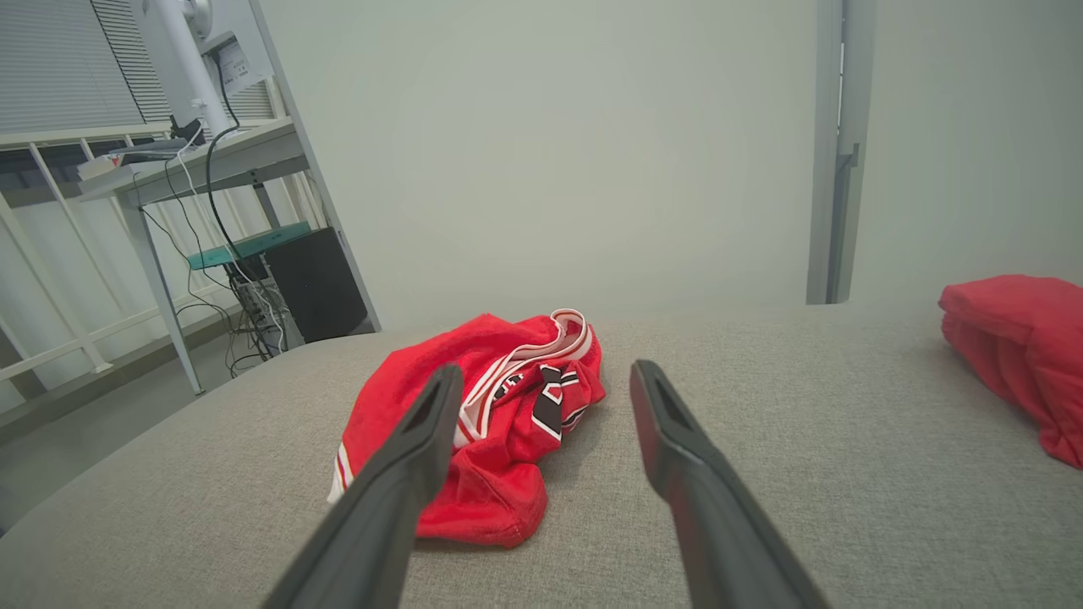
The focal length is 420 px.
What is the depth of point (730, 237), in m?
0.730
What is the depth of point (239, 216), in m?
2.435
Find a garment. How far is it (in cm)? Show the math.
Pixel: (528, 362)
Edge pixels: (424, 537), (510, 323)
Span in pixels = sqrt((510 - 424)^2 + (537 - 323)^2) = 231 px
Actual span: about 16.5 cm
Distance = focal length * actual span / span in pixels = 420 * 16.5 / 231 = 30.0 cm
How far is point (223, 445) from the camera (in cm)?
42.5
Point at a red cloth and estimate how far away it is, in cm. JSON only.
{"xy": [1013, 314], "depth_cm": 25.4}
